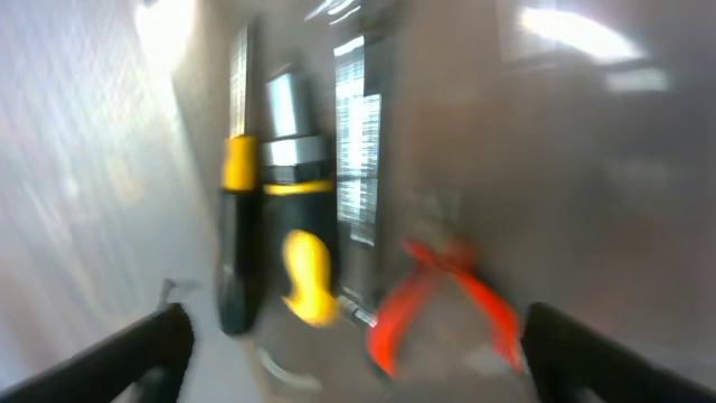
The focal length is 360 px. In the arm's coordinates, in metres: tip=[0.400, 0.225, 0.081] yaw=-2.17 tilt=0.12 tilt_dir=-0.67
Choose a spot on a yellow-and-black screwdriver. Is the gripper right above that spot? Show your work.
Yellow-and-black screwdriver: at (299, 188)
Spot straight below the gripper: (354, 213)
Offset right in the picture ≈ -0.025 m
Offset up in the picture ≈ 0.018 m
Picture right, in the arm's axes = (cos(yaw), sin(yaw)) = (cos(-2.17), sin(-2.17)) = (-0.564, -0.826)
Picture up, in the arm's axes = (-sin(yaw), cos(yaw)) = (0.826, -0.564)
Move = offset right × picture right + offset up × picture up = -0.025 × (-0.564, -0.826) + 0.018 × (0.826, -0.564) = (0.029, 0.010) m
New position = tip + move = (0.400, 0.225) + (0.029, 0.010) = (0.429, 0.235) m
Length of the move = √(0.029² + 0.010²) = 0.031 m
Lined up (within 0.02 m)? 0.031 ≥ 0.02, so no
